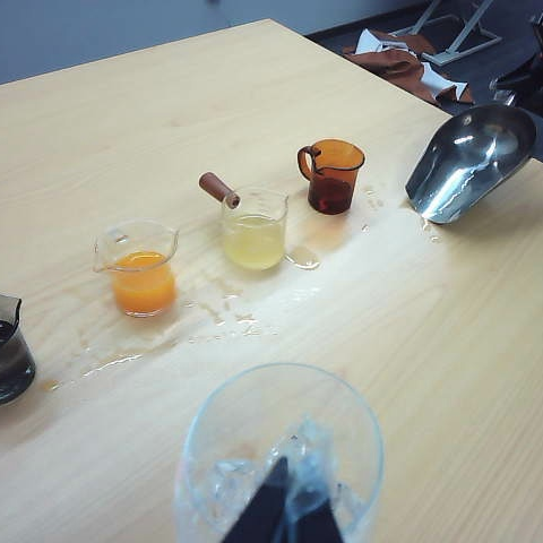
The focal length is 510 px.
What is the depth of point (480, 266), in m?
0.546
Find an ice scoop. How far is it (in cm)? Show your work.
Pixel: (472, 162)
Edges: (410, 202), (525, 113)
Size in pixels = sqrt((525 - 410)**2 + (202 - 113)**2) = 145 px
True size ~ 17.2 cm
Distance = focal length * true size / size in pixels = 510 * 17.2 / 145 = 60.5 cm
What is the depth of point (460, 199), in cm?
58.4
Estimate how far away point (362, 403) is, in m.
0.408
